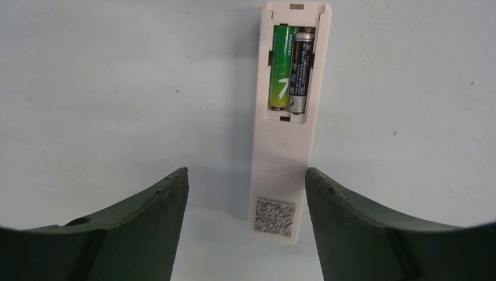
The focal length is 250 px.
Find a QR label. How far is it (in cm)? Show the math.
Position in the image: (274, 213)
Endpoints: (255, 213), (293, 220)
Apparent size = √((293 − 255)² + (220 − 213)²) = 39 px
Actual size ≈ 2.5 cm
Distance = focal length × actual size ÷ apparent size = 250 × 2.5 ÷ 39 = 16.0 cm
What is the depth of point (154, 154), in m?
0.198
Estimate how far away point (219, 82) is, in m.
0.168
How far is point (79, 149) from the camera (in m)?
0.213
